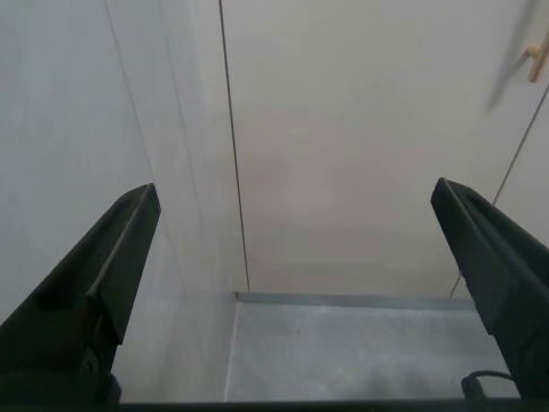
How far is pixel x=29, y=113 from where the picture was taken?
0.158 m
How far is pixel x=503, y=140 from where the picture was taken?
0.505 m
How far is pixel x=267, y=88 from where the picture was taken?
0.467 m
